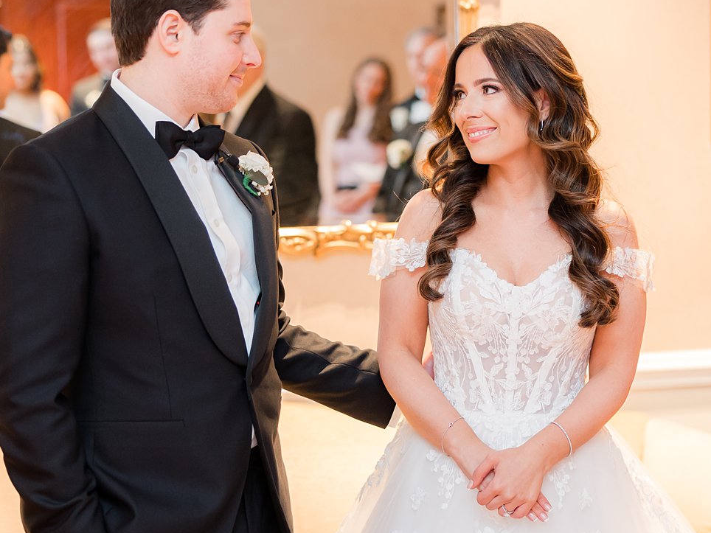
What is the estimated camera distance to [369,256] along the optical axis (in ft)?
11.3

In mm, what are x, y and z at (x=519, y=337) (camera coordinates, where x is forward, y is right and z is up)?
(2207, 366, -158)

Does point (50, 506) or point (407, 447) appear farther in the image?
point (407, 447)

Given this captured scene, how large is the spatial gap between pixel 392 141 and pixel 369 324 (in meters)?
0.65

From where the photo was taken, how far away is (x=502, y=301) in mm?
2190

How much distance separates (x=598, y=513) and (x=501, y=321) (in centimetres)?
46

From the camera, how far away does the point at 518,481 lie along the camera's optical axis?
204cm

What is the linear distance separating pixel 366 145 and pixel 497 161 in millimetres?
1178

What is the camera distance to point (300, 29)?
3.31m

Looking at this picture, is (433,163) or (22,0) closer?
(433,163)

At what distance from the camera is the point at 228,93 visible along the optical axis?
77.5 inches

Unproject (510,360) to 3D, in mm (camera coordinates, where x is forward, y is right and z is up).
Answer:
(2231, 350, -211)

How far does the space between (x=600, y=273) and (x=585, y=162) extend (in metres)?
0.27

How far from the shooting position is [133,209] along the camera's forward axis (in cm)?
182

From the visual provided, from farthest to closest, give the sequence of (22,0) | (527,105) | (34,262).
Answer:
(22,0) > (527,105) > (34,262)

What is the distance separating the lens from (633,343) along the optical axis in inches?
88.2

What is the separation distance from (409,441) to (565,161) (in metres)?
0.74

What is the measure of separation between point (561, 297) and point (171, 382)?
2.89 feet

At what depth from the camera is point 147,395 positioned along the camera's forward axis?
1830 mm

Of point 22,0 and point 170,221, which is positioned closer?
point 170,221

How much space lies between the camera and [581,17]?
3550 mm

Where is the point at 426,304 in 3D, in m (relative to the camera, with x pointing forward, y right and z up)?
(2.32, 0.17, -0.09)

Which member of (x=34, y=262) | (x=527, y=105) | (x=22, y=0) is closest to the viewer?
(x=34, y=262)
